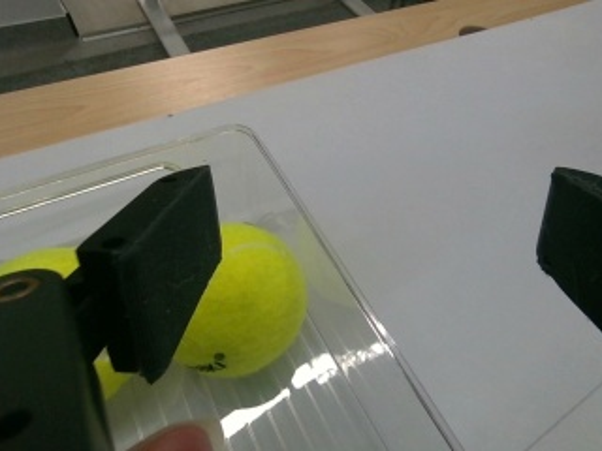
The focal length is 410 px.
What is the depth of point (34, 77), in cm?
128.8
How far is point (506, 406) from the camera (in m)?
0.204
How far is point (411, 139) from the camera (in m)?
0.313
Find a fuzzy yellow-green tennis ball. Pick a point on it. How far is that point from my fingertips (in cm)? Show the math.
Where the fingertips would meet: pixel (371, 207), depth ≈ 10.8 cm
Fuzzy yellow-green tennis ball: pixel (243, 327), depth ≈ 15.3 cm
Ahead = object depth - fingertip depth = 15.3 - 10.8 = 4.5 cm
Right of the fingertips ≈ -4.6 cm
Down from the fingertips ≈ 4.3 cm
Straight-line distance = √(ahead² + right² + down²) = √(4.5² + (-4.6)² + 4.3²) = 7.7 cm
